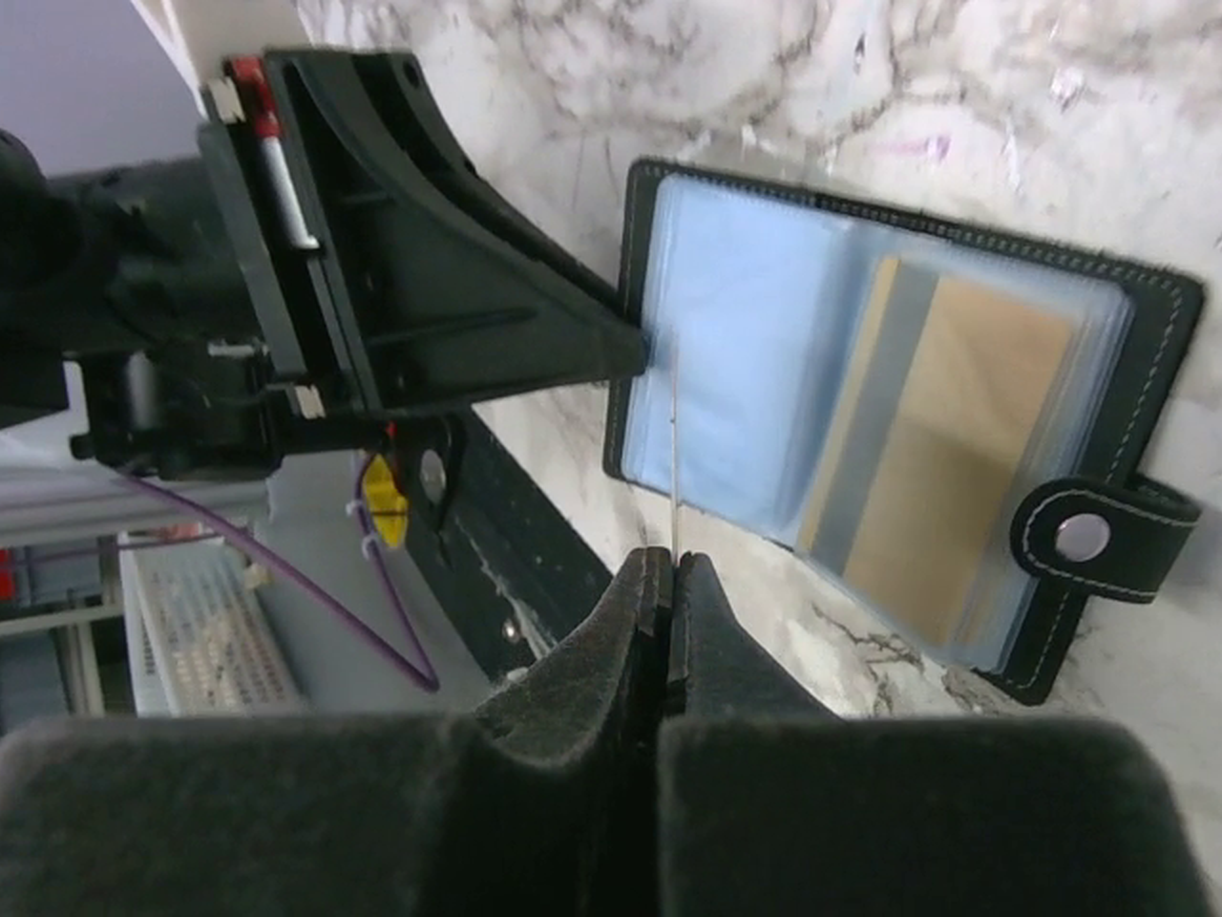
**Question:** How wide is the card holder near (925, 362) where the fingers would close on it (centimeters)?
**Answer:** Approx. 9.9 centimeters.

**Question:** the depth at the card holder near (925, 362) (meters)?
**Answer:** Approx. 0.203 meters.

